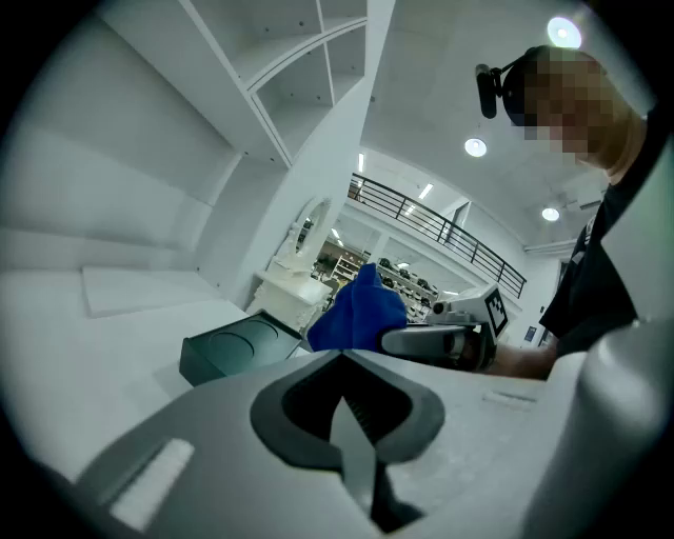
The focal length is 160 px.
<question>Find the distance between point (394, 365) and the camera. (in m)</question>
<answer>0.074 m</answer>
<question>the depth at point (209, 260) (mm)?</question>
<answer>497 mm</answer>
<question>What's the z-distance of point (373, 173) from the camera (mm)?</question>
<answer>4282 mm</answer>
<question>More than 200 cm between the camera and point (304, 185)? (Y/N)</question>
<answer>N</answer>
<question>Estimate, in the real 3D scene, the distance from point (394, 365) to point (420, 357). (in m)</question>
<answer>0.095 m</answer>
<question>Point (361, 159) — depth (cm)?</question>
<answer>406.8 cm</answer>
